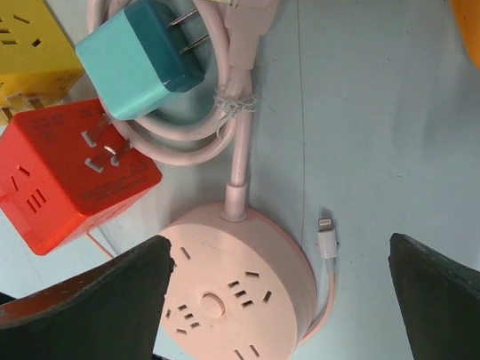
If this photo were cropped to just its left half, would most of the teal adapter survive the crop?
yes

Because of the teal adapter, which side of the frame is the safe lane, right or left?
right

